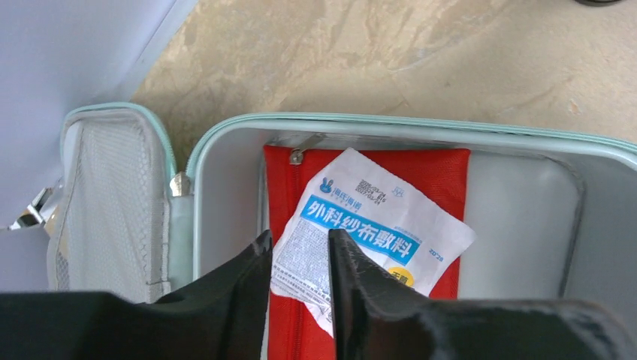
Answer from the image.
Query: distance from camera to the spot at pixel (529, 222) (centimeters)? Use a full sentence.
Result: Looking through the camera, the spot at pixel (529, 222) is about 19.4 cm away.
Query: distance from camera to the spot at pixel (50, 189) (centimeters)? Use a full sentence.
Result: Looking through the camera, the spot at pixel (50, 189) is about 36.2 cm away.
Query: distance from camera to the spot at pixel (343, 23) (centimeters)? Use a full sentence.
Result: Looking through the camera, the spot at pixel (343, 23) is about 22.4 cm away.
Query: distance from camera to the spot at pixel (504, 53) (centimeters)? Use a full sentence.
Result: Looking through the camera, the spot at pixel (504, 53) is about 19.6 cm away.
